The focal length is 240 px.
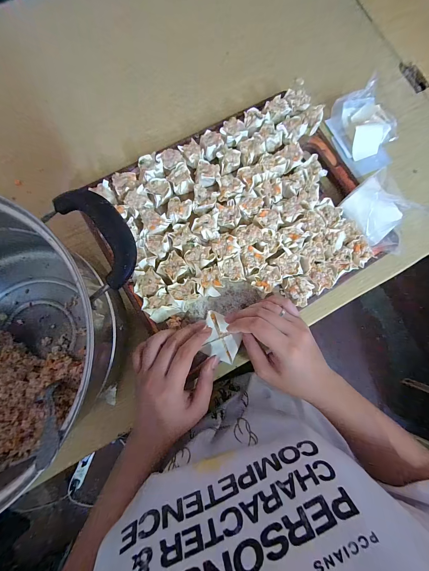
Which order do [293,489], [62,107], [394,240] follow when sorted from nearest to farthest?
[293,489], [394,240], [62,107]

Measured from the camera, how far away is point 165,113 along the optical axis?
1.241 feet

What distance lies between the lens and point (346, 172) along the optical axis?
0.36m

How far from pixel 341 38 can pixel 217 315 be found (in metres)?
0.52

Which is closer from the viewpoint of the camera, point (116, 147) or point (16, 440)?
point (16, 440)

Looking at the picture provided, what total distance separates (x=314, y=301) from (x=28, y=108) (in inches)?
20.78

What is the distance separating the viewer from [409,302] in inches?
59.14

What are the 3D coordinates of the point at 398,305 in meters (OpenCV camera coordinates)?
(1.181, 0.126, 1.532)

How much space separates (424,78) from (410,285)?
4.630 feet

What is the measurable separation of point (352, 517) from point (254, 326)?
0.16 metres

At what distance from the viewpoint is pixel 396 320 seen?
1.54 metres

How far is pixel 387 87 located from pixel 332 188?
219 millimetres

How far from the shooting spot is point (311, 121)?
353mm

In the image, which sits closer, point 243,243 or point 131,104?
point 243,243

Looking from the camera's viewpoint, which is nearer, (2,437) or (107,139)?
(2,437)

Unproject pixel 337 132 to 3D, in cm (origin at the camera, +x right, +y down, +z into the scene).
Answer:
(19.8, -24.6, 38.3)

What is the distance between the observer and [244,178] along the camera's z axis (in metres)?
0.33

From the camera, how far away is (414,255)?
0.36m

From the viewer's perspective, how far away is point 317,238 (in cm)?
32.6

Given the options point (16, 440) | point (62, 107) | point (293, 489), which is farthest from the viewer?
point (62, 107)

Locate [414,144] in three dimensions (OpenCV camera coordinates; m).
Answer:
(0.329, -0.233, 0.392)

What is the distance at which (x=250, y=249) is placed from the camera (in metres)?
0.31

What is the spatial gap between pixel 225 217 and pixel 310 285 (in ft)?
0.47
